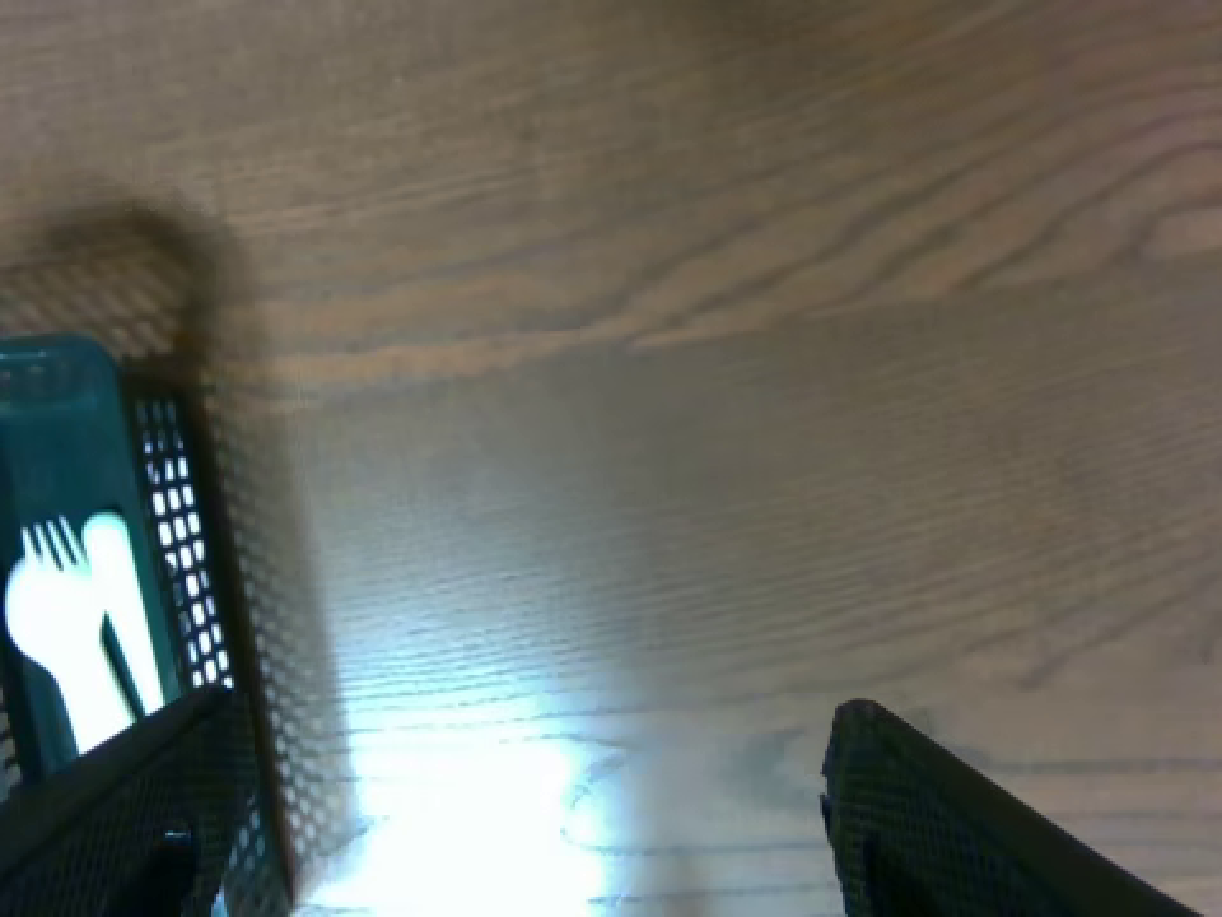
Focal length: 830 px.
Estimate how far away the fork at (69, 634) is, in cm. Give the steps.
True span ≈ 3.9 cm
Opposite edges: (23, 651), (102, 623)
Apparent span = sqrt((102 - 23)^2 + (651 - 623)^2) = 84 px
Distance from the camera = focal length * true span / apparent span = 830 * 3.9 / 84 = 38.5 cm
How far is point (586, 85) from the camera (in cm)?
35.8
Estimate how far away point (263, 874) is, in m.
0.37
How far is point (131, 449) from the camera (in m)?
0.30
